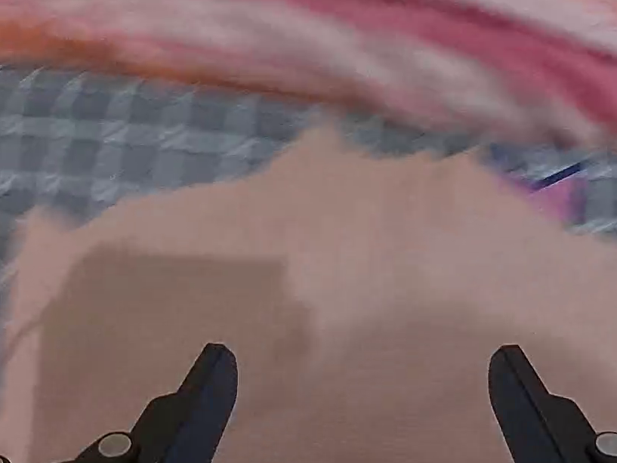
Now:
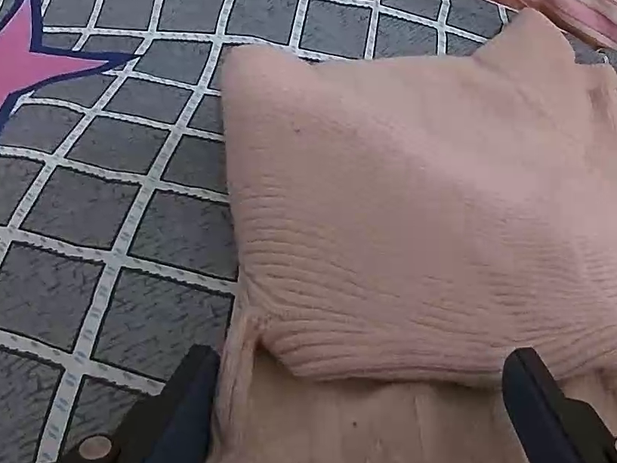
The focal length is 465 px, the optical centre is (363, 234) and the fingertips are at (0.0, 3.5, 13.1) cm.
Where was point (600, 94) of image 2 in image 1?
[406, 190]
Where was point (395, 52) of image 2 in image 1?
[196, 172]
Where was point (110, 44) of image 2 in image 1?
out of view
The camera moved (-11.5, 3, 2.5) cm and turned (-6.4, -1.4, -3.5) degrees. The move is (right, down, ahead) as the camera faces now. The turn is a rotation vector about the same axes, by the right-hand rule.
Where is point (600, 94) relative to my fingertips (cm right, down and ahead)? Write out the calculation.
Match in image 1: (406, 190)
Lens distortion: too large to triangulate
Estimated depth ≈ 25.9 cm
Right of the camera ≈ 15.0 cm
Down from the camera ≈ -8.9 cm
Offset = (right, down, depth) - fingertips = (15.0, -8.9, 25.9) - (0.0, 3.5, 13.1) = (15.0, -12.4, 12.8) cm
Between the fingers? no
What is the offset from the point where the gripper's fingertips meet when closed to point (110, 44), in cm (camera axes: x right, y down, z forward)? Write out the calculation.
Match in image 1: out of view, so can't triangulate
Estimated depth ≈ 21.9 cm
Right of the camera ≈ -14.3 cm
Down from the camera ≈ -10.8 cm
Offset = (right, down, depth) - fingertips = (-14.3, -10.8, 21.9) - (0.0, 3.5, 13.1) = (-14.3, -14.3, 8.8) cm
Between the fingers? no
